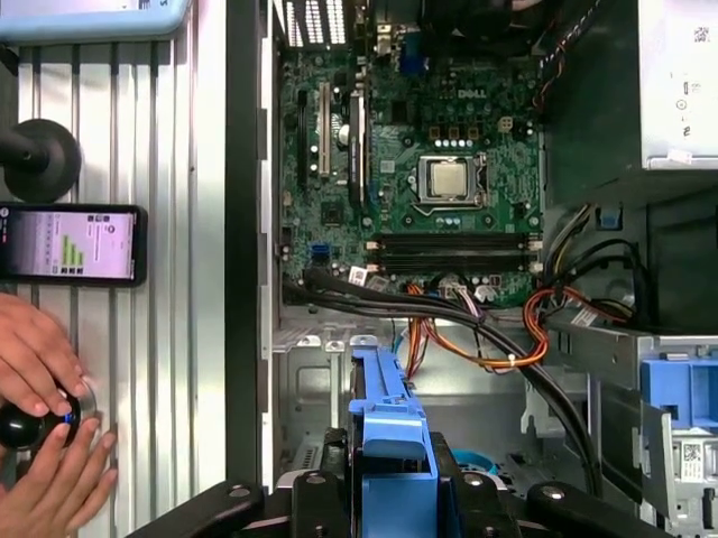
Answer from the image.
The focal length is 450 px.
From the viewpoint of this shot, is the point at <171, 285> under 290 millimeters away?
no

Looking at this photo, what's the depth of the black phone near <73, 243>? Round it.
Depth: 17 inches.

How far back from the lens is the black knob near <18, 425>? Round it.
The black knob near <18, 425> sits about 15 inches away.

